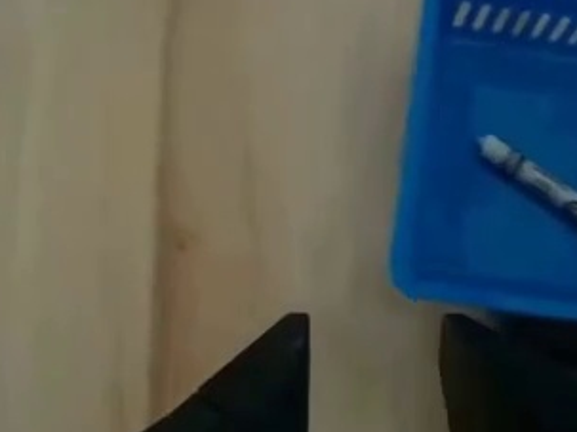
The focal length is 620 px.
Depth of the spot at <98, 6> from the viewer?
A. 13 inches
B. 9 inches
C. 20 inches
B
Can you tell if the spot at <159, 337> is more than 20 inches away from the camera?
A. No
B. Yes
A
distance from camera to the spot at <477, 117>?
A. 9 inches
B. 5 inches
A
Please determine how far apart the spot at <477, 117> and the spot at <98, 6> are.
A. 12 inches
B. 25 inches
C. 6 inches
C
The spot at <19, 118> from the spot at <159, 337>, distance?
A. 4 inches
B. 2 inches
A
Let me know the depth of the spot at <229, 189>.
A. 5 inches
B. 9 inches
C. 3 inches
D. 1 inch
B
